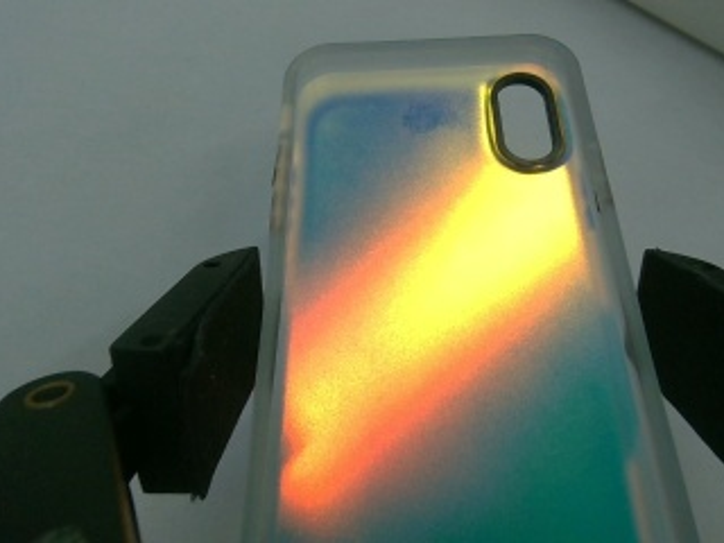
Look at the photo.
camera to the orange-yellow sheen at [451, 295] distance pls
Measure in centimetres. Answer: The orange-yellow sheen at [451, 295] sits about 8.6 cm away.
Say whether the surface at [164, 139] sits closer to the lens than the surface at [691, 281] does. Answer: no
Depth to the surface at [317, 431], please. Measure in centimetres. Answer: Depth: 7.8 cm.
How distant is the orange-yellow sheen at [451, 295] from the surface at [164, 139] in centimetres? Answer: I'd say 13.3 cm.
